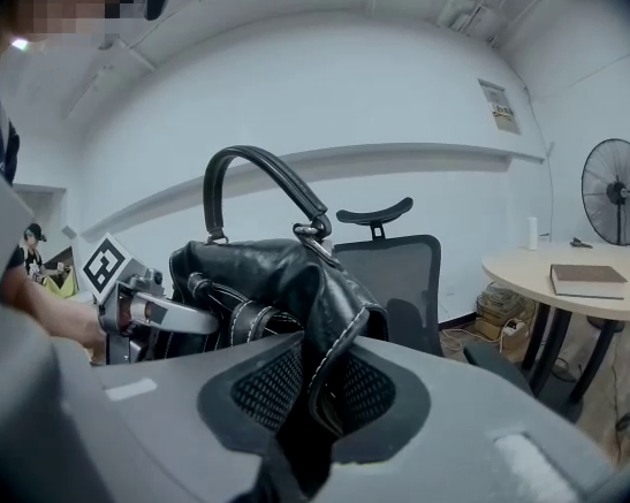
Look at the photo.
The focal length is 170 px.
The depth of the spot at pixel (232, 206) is 1.15 m.
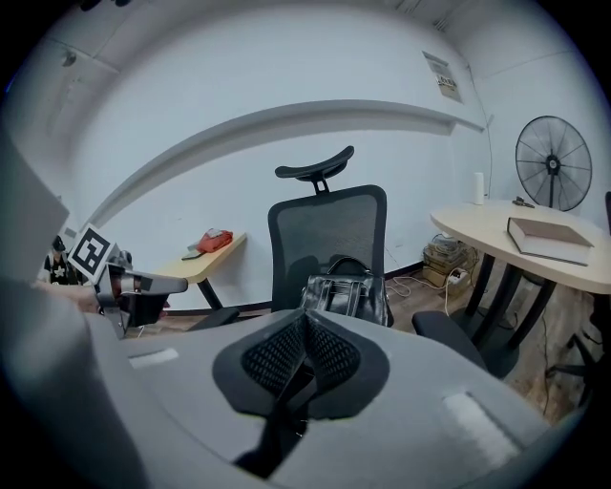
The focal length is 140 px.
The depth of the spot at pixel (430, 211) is 1.07 m.
